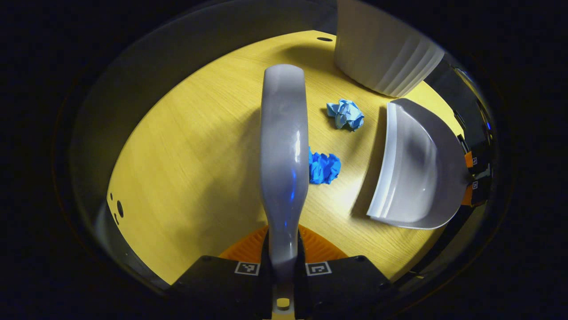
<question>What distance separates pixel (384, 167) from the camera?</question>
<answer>I'd say 15.1 centimeters.</answer>
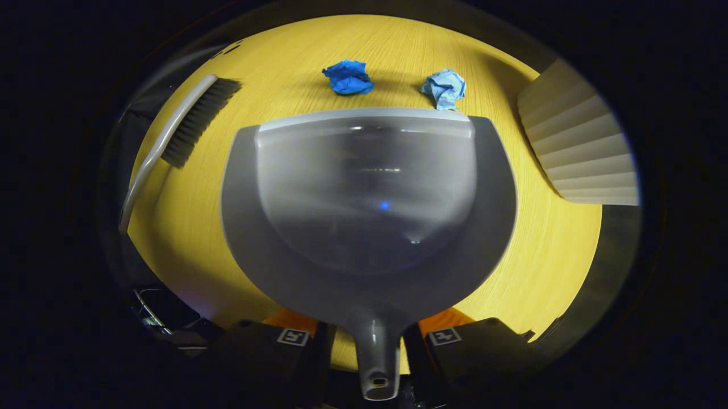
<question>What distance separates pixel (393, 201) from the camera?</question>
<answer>I'd say 14.6 centimeters.</answer>
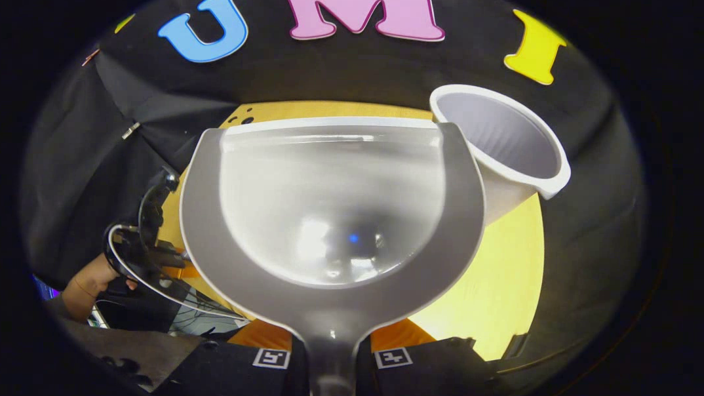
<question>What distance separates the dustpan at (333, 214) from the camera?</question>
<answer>I'd say 15.3 centimeters.</answer>
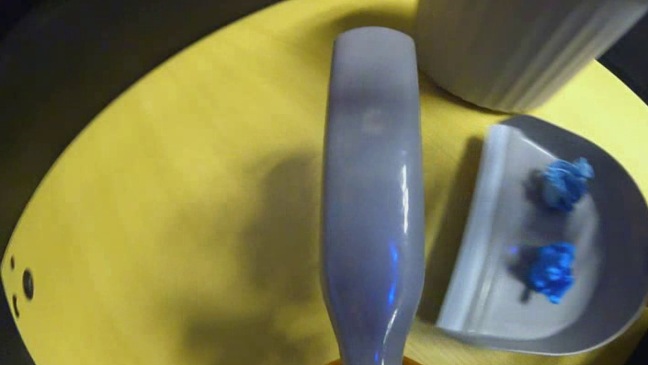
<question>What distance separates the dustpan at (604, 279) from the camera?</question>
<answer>I'd say 16.8 centimeters.</answer>
